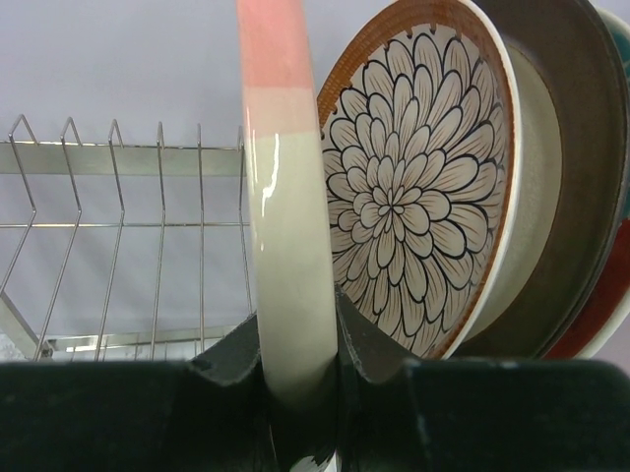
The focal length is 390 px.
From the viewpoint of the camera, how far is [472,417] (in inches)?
1.25

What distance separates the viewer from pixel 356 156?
259 millimetres

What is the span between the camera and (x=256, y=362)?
78 millimetres

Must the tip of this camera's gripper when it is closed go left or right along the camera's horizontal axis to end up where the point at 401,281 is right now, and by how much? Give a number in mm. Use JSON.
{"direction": "right", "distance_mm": 49}

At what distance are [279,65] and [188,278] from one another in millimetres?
431

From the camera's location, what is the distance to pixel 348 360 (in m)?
0.077

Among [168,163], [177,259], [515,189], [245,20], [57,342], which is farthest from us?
[57,342]

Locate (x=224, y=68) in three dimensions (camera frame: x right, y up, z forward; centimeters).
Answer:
(-6.7, 12.9, 29.3)

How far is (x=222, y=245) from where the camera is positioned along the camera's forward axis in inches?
17.32

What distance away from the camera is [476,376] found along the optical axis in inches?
1.32

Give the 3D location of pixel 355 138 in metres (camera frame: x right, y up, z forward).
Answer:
(0.029, 0.066, 0.259)

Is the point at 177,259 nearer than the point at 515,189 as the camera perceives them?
No

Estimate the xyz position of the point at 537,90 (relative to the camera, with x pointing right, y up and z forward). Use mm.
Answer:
(90, 58, 152)

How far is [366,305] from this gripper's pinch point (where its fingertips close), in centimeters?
8.9

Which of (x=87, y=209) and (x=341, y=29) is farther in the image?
(x=87, y=209)

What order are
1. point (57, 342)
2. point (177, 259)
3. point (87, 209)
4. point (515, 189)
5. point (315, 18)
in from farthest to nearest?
point (57, 342) → point (177, 259) → point (87, 209) → point (315, 18) → point (515, 189)

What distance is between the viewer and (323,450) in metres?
0.088

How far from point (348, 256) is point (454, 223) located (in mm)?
95

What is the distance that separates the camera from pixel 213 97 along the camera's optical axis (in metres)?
0.309

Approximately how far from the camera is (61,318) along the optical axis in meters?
0.515

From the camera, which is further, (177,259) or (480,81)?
(177,259)

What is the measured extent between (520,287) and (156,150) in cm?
27.0

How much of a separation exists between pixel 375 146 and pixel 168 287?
1.151 feet

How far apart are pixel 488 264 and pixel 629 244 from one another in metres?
0.059

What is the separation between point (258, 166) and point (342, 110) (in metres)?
0.204

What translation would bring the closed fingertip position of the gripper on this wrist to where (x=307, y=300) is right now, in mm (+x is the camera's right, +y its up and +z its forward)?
(1, 8, -69)

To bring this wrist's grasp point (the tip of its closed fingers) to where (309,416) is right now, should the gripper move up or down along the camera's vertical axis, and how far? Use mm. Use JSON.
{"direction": "down", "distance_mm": 19}
